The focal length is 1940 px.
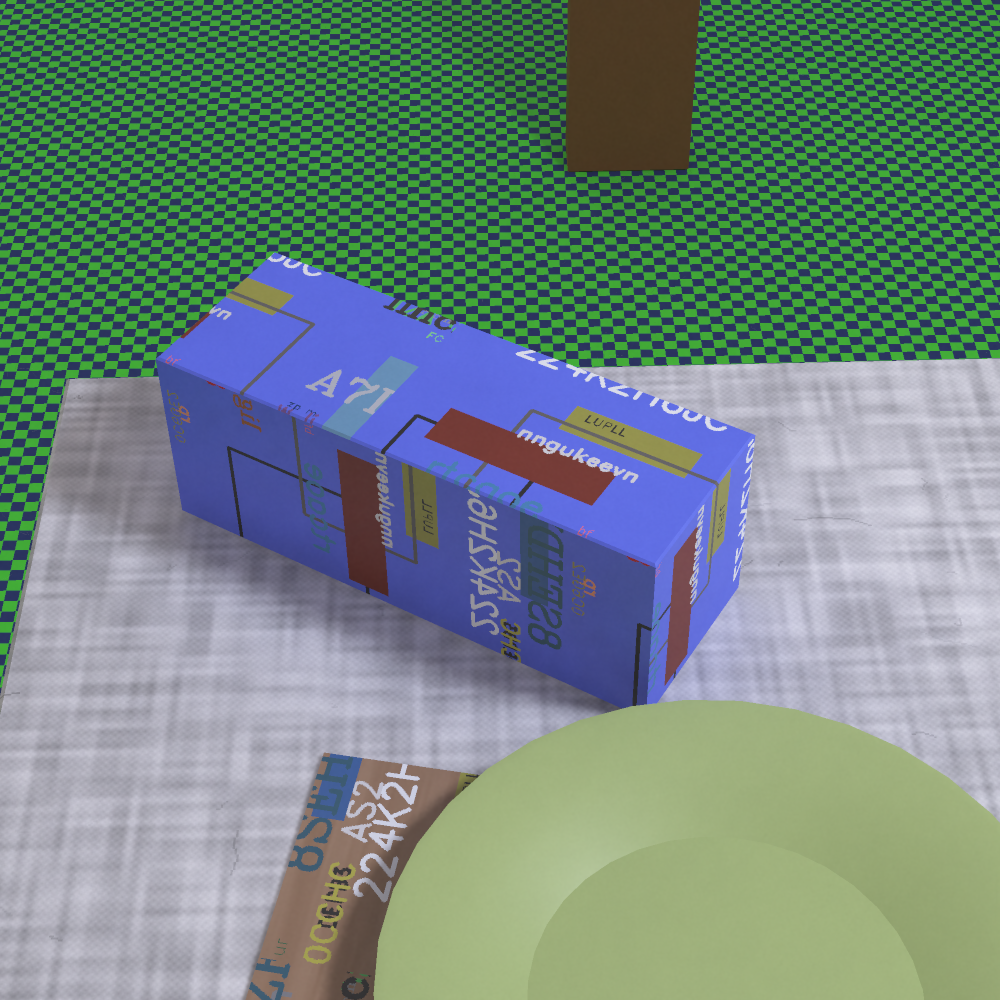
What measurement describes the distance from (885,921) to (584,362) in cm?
162.6

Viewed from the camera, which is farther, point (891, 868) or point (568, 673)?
point (568, 673)

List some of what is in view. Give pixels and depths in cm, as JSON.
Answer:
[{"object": "box", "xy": [460, 477], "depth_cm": 60.2}]

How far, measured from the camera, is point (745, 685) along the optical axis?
0.635 metres

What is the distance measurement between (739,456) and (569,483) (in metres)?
0.055

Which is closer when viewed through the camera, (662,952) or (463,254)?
(662,952)

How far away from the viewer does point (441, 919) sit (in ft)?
1.817

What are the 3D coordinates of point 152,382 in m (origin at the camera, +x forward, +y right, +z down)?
(0.745, -0.134, -0.045)

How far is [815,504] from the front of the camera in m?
0.694

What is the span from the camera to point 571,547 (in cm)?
58.9

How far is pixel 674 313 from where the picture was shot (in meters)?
2.225

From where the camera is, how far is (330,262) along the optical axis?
230.0cm

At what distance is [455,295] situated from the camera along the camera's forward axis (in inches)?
88.69

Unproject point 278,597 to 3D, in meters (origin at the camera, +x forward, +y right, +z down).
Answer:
(0.665, -0.076, 0.033)

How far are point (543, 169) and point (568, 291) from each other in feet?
0.808

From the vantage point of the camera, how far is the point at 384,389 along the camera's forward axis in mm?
631

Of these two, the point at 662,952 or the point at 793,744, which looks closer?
the point at 662,952

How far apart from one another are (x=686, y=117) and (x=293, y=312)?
5.841ft
